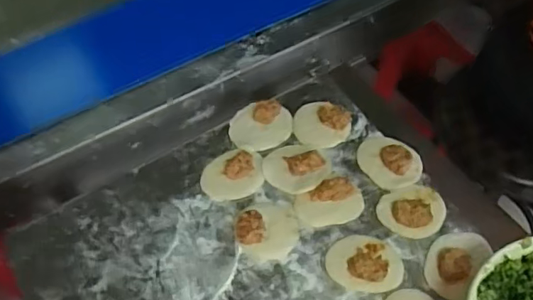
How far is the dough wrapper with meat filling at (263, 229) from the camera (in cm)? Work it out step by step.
Edge pixels: (234, 233), (299, 233)
Physical size ≈ 8.8 cm
Size in the image = 299 − 234 = 65 px
Focal length ≈ 530 px
Distance from the camera = focal length × physical size / size in the image = 530 × 8.8 / 65 = 71.8 cm
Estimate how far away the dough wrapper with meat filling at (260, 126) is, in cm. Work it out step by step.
Edge pixels: (228, 126), (292, 126)
Physical size ≈ 9.9 cm
Size in the image = 292 − 228 = 64 px
Distance from the camera = focal length × physical size / size in the image = 530 × 9.9 / 64 = 82.0 cm
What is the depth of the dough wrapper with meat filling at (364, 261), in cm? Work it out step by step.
Edge pixels: (324, 264), (403, 264)
Physical size ≈ 10.1 cm
Size in the image = 403 − 324 = 79 px
Distance from the camera = focal length × physical size / size in the image = 530 × 10.1 / 79 = 67.8 cm
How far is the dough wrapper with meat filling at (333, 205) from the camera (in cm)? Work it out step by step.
Edge pixels: (301, 223), (358, 188)
Physical size ≈ 9.3 cm
Size in the image = √((358 − 301)² + (223 − 188)²) = 67 px
Distance from the camera = focal length × physical size / size in the image = 530 × 9.3 / 67 = 73.6 cm
